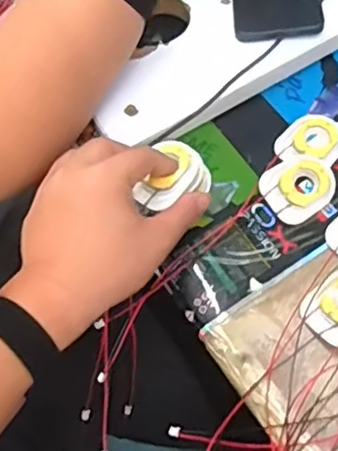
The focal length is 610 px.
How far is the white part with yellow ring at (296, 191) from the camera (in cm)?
48.8
